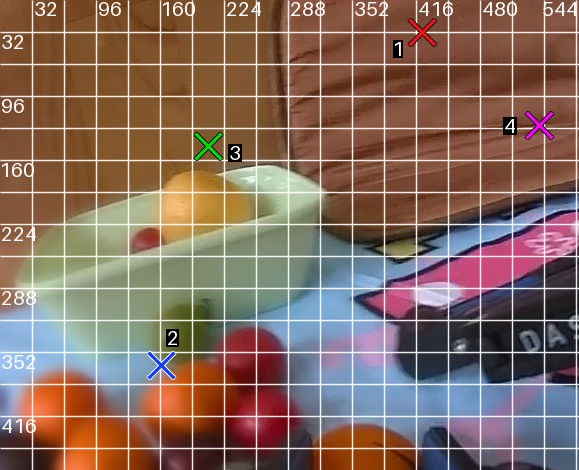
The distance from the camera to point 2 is 26.5 cm.
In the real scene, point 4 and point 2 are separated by 44.8 cm, point to point.
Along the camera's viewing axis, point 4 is 52.9 cm out.
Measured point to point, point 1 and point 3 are 21.3 cm apart.
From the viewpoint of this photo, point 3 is 46.8 cm away.
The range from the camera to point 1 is 47.3 cm.
